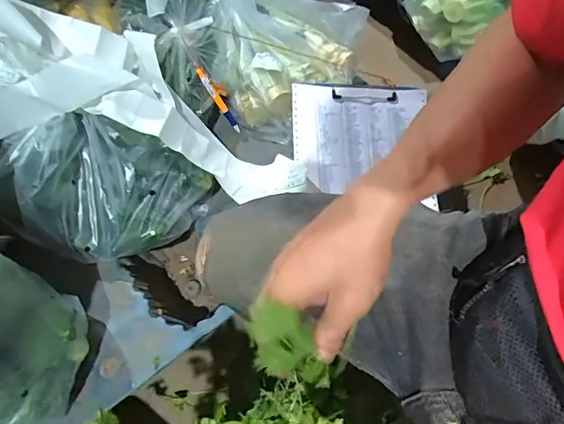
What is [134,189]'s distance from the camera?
0.637 m

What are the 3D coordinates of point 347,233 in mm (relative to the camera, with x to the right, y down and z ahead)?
(48, 16, 319)

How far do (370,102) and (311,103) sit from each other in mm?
108

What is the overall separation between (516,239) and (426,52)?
84.5 cm

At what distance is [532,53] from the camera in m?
0.351

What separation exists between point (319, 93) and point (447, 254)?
16.33 inches

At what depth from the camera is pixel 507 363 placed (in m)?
0.366

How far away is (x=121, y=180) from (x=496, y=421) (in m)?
0.539

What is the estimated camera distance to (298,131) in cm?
72.8

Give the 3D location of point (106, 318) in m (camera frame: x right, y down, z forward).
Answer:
(-0.266, 0.161, 0.669)

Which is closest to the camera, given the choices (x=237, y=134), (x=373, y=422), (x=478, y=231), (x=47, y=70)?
(x=478, y=231)

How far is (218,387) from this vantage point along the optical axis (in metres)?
0.740

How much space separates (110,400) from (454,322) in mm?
462

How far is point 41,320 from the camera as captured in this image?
546 millimetres

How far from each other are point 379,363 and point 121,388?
1.199 ft

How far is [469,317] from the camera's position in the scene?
1.326ft

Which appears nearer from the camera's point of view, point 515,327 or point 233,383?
point 515,327

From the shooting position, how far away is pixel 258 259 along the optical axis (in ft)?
1.554

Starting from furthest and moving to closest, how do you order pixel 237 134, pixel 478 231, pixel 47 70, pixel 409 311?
pixel 237 134 > pixel 47 70 > pixel 478 231 > pixel 409 311

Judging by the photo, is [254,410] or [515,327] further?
[254,410]

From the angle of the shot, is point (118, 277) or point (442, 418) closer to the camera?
point (442, 418)

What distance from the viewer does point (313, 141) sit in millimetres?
728

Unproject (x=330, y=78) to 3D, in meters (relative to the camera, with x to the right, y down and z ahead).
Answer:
(0.088, -0.239, 0.793)
